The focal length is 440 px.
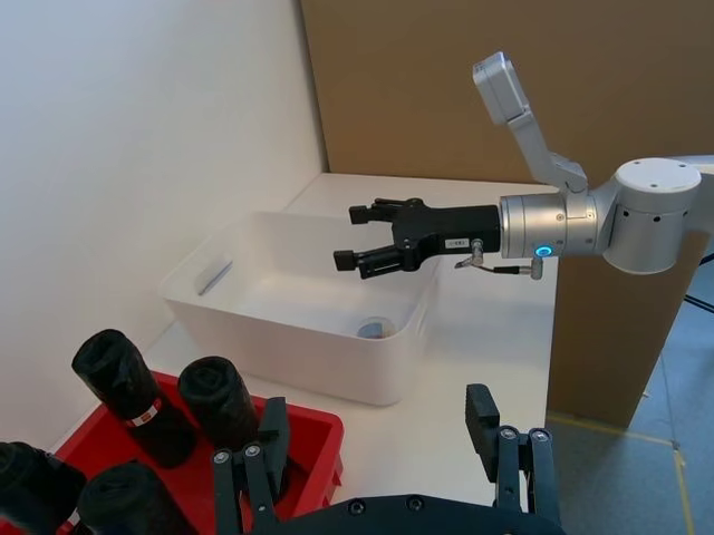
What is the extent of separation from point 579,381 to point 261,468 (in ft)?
3.518

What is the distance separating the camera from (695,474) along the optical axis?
99.1cm

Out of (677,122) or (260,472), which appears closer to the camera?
(260,472)

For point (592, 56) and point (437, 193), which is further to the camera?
point (437, 193)

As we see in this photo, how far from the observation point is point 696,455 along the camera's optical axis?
102.6cm

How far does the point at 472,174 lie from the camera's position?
84.1 cm

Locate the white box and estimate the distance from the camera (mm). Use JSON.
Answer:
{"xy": [289, 357], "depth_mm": 456}

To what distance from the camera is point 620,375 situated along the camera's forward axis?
0.987 meters

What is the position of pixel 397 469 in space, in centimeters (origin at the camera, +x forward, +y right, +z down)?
(40.9, 3.6, 19.4)

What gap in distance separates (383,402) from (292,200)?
1.722 ft

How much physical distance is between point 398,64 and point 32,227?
609 millimetres

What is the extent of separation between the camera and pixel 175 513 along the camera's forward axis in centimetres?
28.0

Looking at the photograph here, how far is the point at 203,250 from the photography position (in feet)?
1.866

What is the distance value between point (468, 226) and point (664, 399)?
1112 millimetres

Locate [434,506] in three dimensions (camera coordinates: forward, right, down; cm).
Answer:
(12.3, 2.1, 6.9)

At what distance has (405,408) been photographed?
1.515 feet

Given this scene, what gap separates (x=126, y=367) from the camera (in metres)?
0.351

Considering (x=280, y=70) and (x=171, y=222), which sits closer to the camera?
(x=171, y=222)
